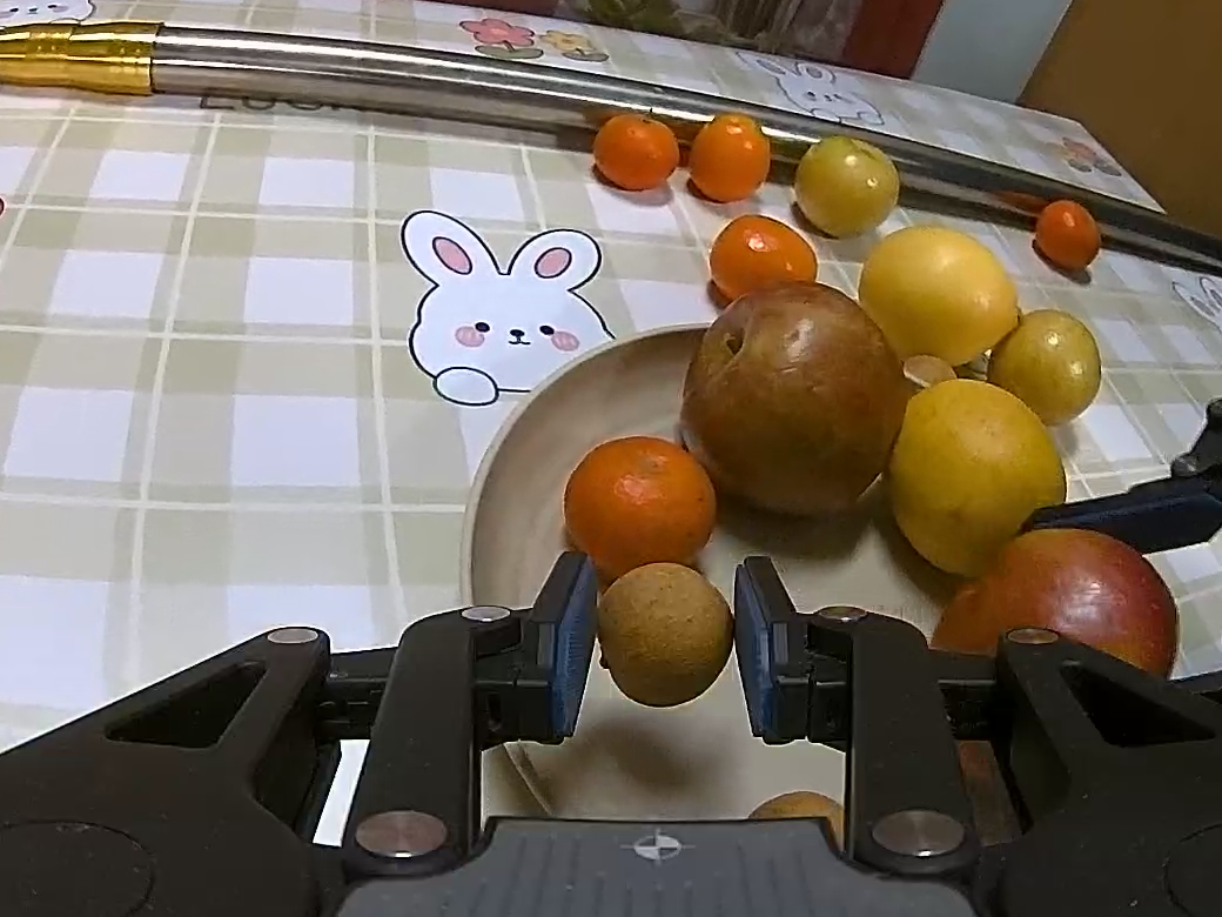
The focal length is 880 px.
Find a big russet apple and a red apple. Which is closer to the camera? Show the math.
Big russet apple: at (797, 390), depth ~ 21.7 cm
Red apple: at (1085, 587), depth ~ 15.3 cm
Compare the depths: 15.3 < 21.7
Answer: red apple
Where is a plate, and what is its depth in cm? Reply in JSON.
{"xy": [633, 762], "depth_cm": 17.7}
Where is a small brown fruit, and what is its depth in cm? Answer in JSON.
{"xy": [666, 629], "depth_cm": 12.8}
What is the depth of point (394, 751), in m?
0.069
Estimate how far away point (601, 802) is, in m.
0.166
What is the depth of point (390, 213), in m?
0.291
